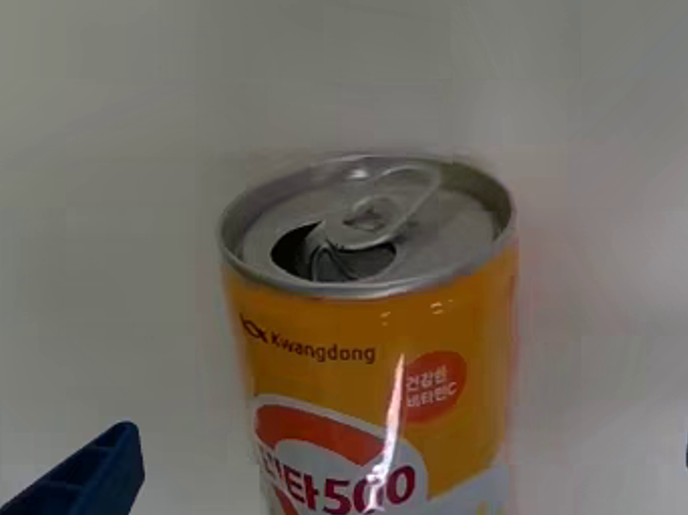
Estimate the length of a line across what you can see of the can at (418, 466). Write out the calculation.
Physical size ~ 4.7 cm
Endpoints: (260, 466), (507, 466)
Size in pixels = 507 - 260 = 247 px
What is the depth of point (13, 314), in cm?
21.1
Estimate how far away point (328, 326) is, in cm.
12.1
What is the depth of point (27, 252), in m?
0.20
